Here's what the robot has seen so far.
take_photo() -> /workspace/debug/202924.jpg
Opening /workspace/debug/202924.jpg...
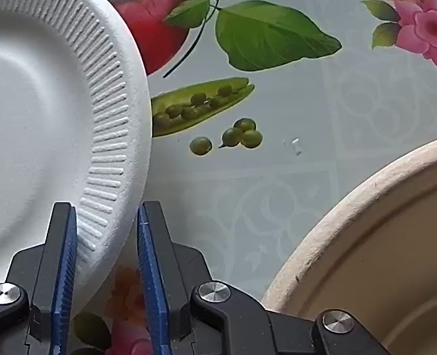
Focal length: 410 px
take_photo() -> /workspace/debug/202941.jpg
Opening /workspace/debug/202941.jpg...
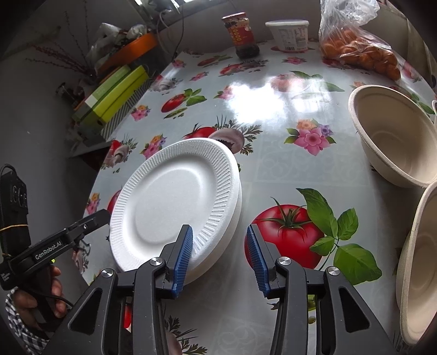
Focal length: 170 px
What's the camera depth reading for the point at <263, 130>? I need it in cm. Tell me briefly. 19.4 centimeters.
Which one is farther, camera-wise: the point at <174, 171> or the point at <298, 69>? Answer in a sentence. The point at <298, 69> is farther.
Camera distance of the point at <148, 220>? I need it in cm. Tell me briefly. Roughly 17.5 centimeters.
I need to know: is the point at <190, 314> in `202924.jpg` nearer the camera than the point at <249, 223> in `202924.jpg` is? yep
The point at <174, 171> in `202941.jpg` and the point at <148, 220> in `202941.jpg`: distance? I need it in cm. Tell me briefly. Around 6.8 centimeters, point to point.
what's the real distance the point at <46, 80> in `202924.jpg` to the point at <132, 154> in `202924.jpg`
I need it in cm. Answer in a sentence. They're about 5.7 centimeters apart.
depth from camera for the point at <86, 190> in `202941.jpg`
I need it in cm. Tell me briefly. Roughly 85.5 centimeters.
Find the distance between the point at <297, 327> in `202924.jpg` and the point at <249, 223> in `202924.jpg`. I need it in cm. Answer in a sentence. That's roughly 5.5 centimeters.
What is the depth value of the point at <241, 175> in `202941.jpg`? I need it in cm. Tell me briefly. Roughly 17.4 centimeters from the viewpoint.
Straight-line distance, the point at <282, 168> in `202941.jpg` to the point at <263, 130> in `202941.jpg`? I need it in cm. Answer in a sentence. That's roughly 6.3 centimeters.
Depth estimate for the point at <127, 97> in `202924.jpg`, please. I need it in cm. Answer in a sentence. I'd estimate 12.8 centimeters.
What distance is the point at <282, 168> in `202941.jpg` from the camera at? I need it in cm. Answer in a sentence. The depth is 15.9 centimeters.
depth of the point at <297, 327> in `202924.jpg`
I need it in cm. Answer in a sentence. The depth is 8.5 centimeters.
